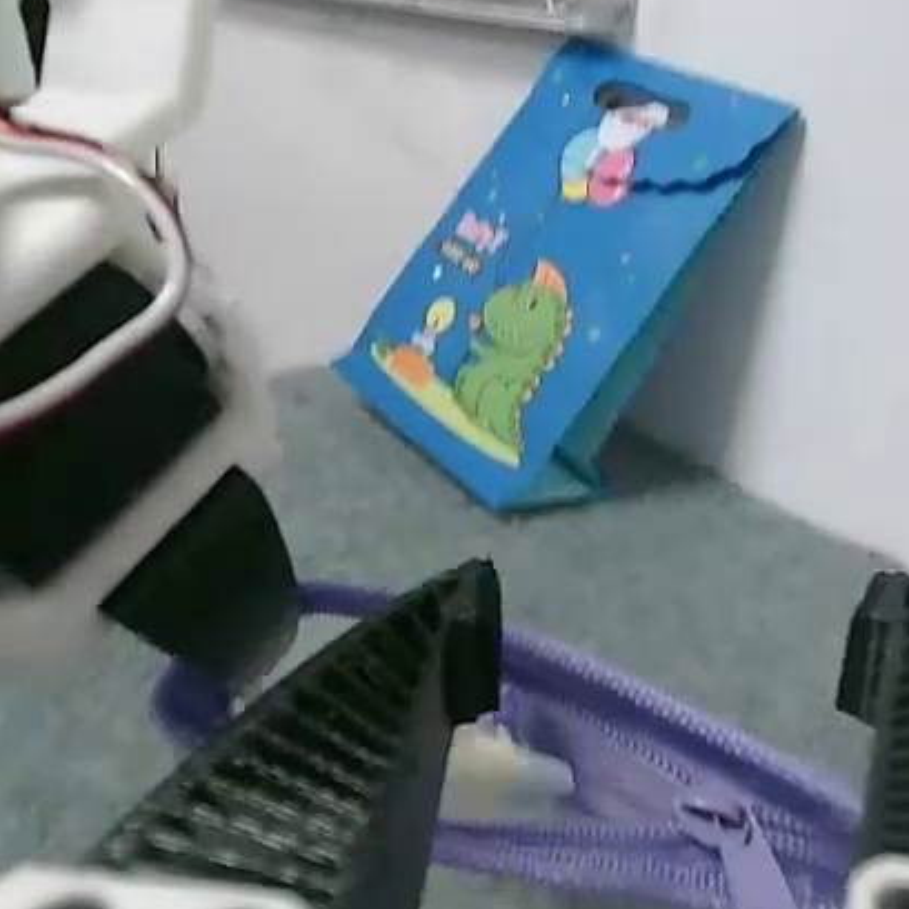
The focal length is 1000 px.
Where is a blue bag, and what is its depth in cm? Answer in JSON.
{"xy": [565, 278], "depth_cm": 54.1}
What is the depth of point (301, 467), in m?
0.539
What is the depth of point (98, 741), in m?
0.343
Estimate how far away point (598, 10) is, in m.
0.574
